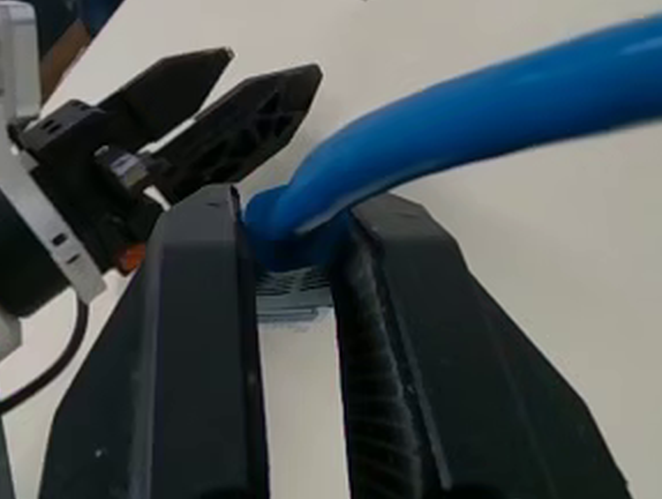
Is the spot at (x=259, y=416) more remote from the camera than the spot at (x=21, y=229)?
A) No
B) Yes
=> A
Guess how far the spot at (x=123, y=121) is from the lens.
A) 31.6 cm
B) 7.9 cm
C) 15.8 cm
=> A
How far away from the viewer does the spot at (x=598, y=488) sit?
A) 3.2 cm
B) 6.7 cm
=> B
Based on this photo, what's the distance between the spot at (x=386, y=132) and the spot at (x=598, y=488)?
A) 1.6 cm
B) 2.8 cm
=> B
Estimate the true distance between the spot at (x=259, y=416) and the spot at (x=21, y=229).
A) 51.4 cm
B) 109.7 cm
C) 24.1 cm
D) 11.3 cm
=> C
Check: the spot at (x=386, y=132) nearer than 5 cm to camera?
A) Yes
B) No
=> B
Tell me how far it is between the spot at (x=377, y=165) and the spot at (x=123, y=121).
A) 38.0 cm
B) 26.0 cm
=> B
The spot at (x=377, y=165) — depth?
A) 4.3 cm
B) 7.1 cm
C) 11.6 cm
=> B
